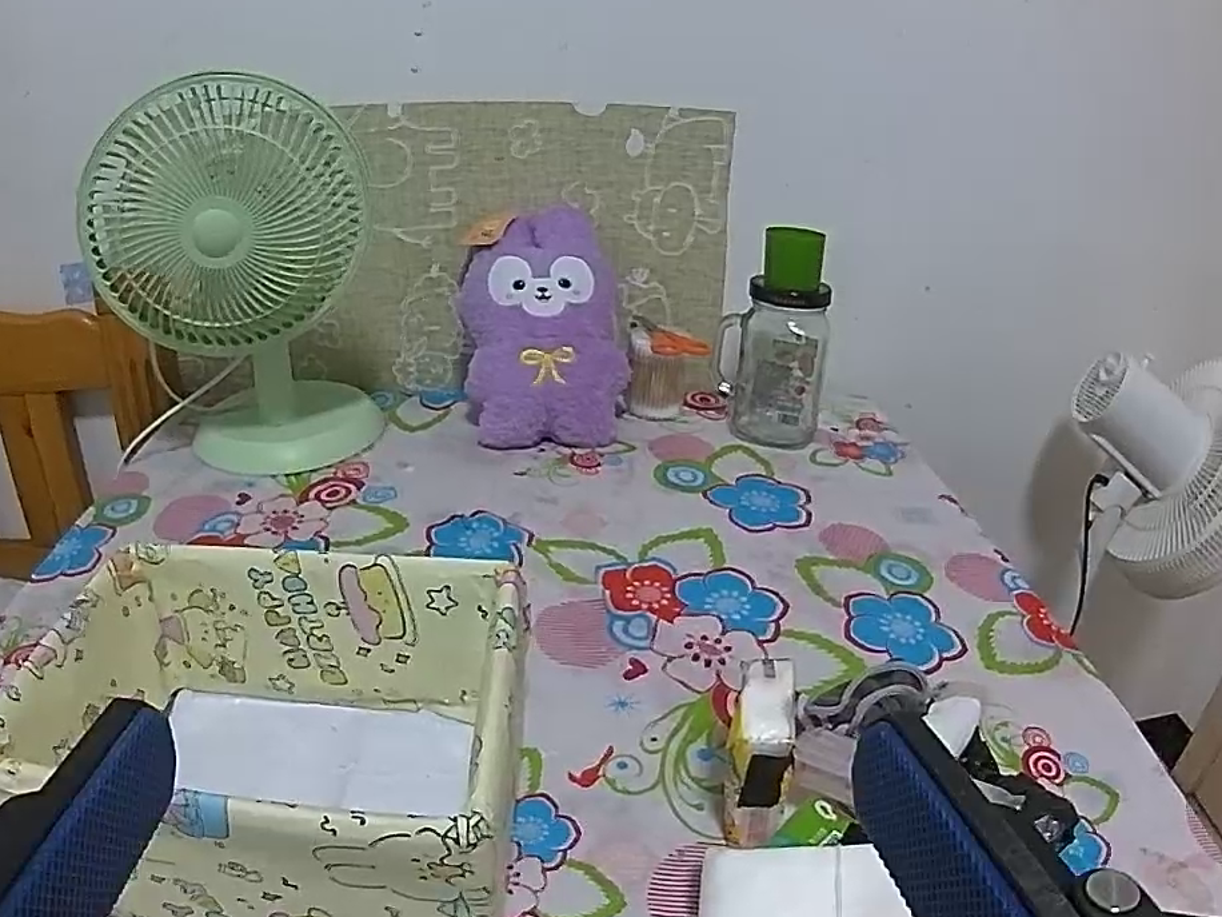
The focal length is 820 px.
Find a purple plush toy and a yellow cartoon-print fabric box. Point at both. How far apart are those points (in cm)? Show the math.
Purple plush toy: pixel (535, 300), depth ≈ 68.5 cm
Yellow cartoon-print fabric box: pixel (298, 625), depth ≈ 37.6 cm
Difference across the image ≈ 24.9 cm
Depth difference = 68.5 - 37.6 = 30.9 cm
Straight-line distance = sqrt(difference across the image^2 + depth difference^2) = sqrt(24.9^2 + 30.9^2) = 39.7 cm
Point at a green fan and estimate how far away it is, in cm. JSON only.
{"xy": [223, 198], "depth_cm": 51.6}
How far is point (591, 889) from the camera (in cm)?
31.1
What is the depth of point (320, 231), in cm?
55.5
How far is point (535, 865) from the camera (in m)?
0.32
